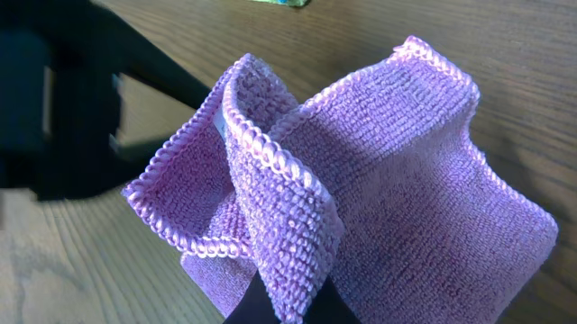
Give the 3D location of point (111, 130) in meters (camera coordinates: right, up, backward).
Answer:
(-0.061, 0.011, -0.102)

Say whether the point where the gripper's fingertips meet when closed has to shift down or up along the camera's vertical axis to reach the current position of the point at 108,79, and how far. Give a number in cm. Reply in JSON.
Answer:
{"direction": "up", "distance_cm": 6.2}

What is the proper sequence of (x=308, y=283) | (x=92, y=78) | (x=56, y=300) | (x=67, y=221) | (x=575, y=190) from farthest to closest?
1. (x=67, y=221)
2. (x=56, y=300)
3. (x=575, y=190)
4. (x=92, y=78)
5. (x=308, y=283)

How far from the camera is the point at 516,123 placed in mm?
180

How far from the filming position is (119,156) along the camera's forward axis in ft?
0.356

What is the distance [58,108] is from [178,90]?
0.044 meters

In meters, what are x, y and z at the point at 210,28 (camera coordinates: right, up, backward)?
(-0.087, 0.154, -0.338)

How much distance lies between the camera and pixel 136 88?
334 millimetres

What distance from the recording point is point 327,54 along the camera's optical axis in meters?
0.258

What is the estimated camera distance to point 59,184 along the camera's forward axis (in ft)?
0.306

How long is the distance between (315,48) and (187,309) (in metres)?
0.236

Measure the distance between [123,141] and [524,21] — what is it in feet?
1.188

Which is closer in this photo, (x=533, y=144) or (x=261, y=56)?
(x=533, y=144)

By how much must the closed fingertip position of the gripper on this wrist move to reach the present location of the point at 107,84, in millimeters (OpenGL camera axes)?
(-60, 61, -3)

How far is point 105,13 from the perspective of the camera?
0.301 feet

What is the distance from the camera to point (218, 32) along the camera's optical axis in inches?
12.92

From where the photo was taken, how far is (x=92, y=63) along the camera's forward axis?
0.092m

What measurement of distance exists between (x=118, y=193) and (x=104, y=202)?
17 millimetres

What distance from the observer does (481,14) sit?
223 millimetres

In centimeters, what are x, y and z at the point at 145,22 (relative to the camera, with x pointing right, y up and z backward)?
(-19.2, 19.0, -39.7)

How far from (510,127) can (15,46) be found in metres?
0.235

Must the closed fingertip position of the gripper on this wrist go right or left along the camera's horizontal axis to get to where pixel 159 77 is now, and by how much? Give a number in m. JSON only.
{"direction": "left", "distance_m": 0.049}

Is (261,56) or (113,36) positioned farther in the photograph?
(261,56)

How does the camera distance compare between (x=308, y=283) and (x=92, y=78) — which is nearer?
(x=308, y=283)

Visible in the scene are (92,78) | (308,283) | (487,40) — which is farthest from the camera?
(487,40)

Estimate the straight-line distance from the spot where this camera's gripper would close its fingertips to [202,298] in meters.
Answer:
0.133

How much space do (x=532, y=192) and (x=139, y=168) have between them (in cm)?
20.1
